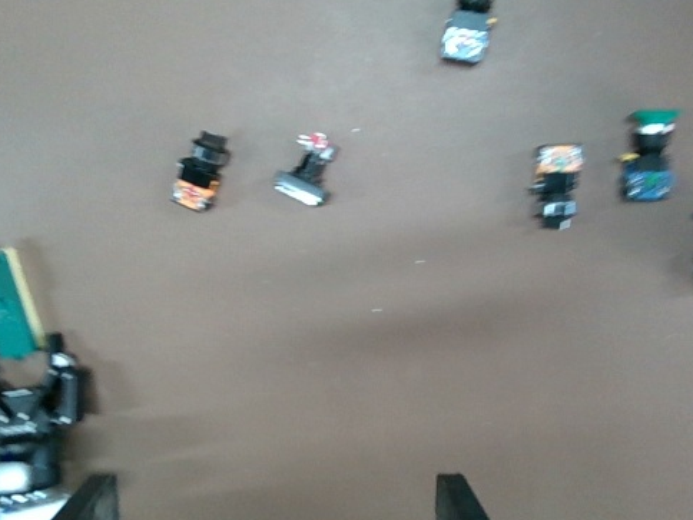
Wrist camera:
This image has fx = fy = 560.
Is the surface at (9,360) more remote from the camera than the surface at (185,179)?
yes
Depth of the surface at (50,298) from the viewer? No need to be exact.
Approximately 61 centimetres.
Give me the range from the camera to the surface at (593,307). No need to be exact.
Depth: 56 centimetres.
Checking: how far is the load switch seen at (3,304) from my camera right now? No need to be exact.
The camera is 58 centimetres from the load switch seen at (3,304).
